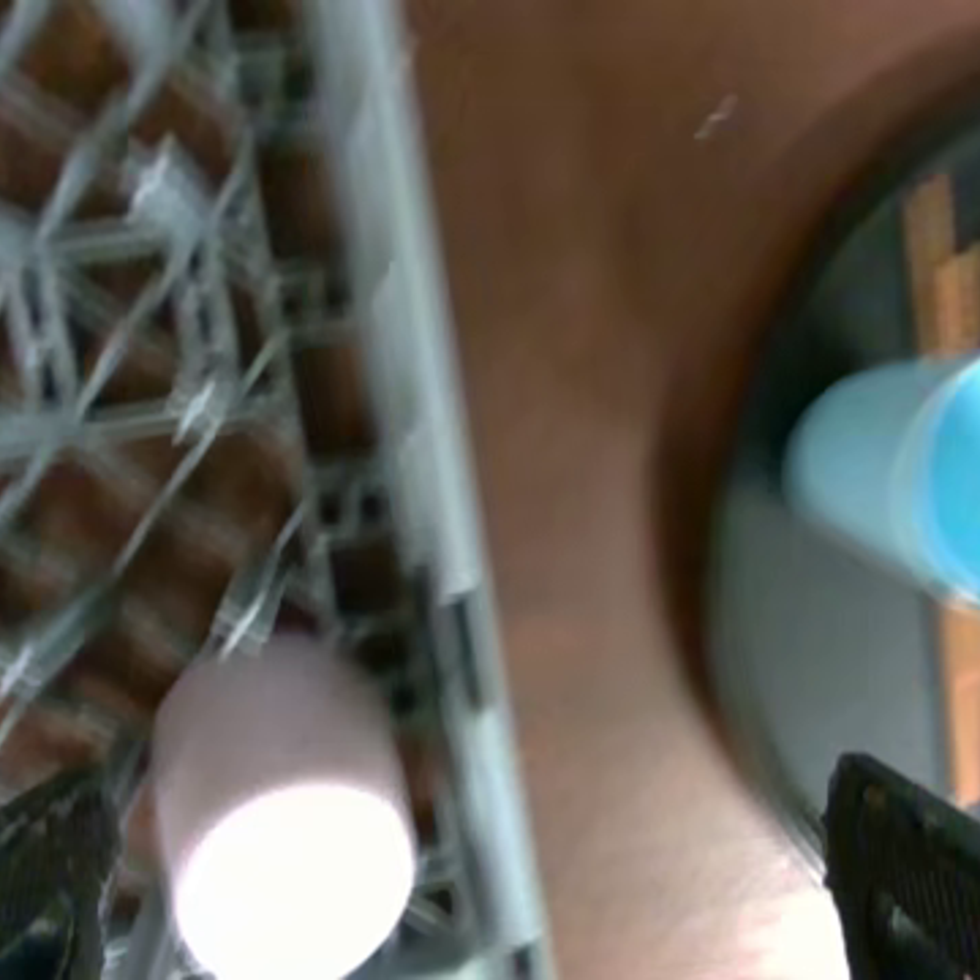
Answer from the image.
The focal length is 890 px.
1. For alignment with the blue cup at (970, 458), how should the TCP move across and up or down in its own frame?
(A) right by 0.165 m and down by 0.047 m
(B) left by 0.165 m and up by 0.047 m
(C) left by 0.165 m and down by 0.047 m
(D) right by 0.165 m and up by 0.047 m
A
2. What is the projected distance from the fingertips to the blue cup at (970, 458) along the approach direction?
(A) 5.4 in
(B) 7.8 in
B
